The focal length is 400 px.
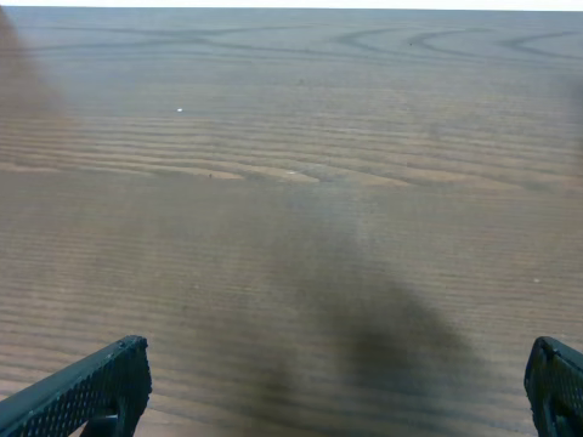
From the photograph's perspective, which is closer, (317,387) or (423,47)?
(317,387)

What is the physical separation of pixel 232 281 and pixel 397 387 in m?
0.120

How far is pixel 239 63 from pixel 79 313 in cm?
31.6

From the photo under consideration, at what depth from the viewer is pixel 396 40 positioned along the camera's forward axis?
0.464 m

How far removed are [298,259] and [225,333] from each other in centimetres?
6.6

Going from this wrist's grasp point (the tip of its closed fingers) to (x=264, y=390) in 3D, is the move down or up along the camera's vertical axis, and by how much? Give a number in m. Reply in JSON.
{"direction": "down", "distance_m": 0.058}

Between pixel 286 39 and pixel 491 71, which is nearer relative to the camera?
pixel 491 71

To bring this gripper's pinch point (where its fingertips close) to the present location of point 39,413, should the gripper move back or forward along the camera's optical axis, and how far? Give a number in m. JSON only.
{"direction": "back", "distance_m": 0.027}

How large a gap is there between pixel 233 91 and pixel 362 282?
0.261 m

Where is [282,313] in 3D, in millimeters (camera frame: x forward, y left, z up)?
(241, 5, -58)

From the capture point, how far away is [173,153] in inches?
14.02

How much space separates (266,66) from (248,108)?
0.085 metres

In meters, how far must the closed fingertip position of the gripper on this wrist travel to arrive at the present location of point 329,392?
0.127

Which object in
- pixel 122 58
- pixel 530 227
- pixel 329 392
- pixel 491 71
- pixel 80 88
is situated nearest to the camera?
pixel 329 392

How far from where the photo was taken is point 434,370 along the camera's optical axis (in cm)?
20.8

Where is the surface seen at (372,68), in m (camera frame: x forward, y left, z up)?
(0.425, -0.089, 0.164)

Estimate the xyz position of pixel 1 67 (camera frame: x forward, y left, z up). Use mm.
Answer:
(493, 335, 176)

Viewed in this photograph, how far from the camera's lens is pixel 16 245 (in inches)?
11.85

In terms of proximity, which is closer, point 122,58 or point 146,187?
point 146,187

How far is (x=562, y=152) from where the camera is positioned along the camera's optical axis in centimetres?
31.1

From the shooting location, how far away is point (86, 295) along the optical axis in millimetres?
265

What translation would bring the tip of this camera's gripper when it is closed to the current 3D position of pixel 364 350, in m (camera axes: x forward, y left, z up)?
(0.125, -0.033, -0.041)

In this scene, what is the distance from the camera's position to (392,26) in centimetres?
49.2

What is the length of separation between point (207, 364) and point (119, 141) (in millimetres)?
238

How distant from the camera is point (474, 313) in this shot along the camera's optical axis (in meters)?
0.226

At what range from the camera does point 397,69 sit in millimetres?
419

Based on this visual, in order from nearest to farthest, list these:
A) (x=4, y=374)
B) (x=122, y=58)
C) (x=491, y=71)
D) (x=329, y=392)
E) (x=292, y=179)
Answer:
(x=329, y=392) < (x=4, y=374) < (x=292, y=179) < (x=491, y=71) < (x=122, y=58)
